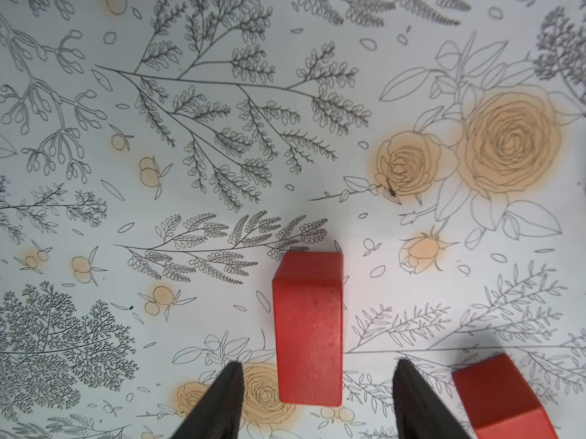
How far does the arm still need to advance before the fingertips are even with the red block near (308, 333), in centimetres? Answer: 2.2 cm
